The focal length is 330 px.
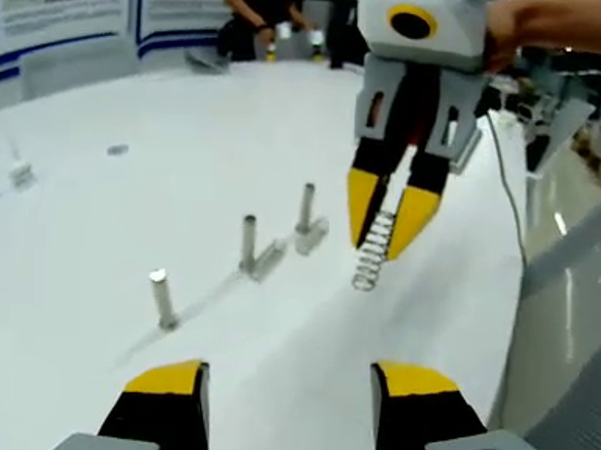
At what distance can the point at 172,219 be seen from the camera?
0.351 m

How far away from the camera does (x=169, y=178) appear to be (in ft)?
1.380

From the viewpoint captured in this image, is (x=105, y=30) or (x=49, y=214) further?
(x=105, y=30)

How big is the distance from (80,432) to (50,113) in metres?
0.756

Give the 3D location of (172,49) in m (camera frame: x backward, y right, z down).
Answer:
(-2.064, -0.934, -1.288)

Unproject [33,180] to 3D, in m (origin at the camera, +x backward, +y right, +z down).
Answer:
(-0.354, -0.376, -0.058)

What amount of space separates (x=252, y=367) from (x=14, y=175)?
1.299 ft

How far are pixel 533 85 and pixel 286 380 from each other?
601.1 cm

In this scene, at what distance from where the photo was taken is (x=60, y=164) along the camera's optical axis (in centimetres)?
40.9

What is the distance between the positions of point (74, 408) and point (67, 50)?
1.029 meters

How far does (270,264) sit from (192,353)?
12.1cm

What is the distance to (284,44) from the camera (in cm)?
144.8

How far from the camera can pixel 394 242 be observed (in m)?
0.187

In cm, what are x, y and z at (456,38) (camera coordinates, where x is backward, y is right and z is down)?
(-14.0, 8.3, -9.6)

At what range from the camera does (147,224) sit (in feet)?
1.104

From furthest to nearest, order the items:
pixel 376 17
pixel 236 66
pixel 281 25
pixel 281 25, pixel 236 66, pixel 376 17

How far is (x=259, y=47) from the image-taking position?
1.384 m

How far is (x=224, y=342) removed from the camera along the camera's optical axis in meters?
0.238

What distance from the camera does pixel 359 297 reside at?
0.981 ft

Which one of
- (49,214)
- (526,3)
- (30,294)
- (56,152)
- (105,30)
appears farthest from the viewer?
(105,30)

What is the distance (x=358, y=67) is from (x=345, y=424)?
5.782ft

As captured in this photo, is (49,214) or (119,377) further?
(49,214)

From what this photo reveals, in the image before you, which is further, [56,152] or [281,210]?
[56,152]
